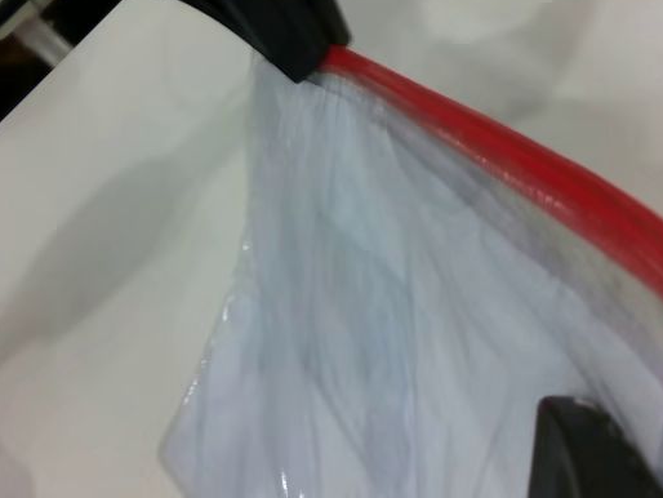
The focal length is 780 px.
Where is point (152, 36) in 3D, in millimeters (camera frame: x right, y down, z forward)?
(-150, -179, 654)

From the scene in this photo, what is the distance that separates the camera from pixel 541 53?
15.16 inches

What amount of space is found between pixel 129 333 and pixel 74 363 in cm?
4.7

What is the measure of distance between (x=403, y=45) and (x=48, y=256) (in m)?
0.30

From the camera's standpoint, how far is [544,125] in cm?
36.2

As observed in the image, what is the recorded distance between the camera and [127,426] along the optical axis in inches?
16.93

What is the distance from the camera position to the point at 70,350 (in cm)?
49.9

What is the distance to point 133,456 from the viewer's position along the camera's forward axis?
41.5 cm

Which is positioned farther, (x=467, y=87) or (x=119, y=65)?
(x=119, y=65)

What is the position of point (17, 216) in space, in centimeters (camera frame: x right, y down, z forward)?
(-25.8, -2.7, 63.8)

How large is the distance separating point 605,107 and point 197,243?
245mm

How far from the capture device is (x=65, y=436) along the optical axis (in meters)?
0.46

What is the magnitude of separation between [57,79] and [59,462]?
41.2 cm

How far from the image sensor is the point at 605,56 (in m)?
0.36

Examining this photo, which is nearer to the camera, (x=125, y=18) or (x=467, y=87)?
(x=467, y=87)

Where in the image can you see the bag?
[381, 346]

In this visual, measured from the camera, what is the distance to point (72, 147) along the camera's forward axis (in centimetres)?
64.0

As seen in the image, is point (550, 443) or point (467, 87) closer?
point (550, 443)
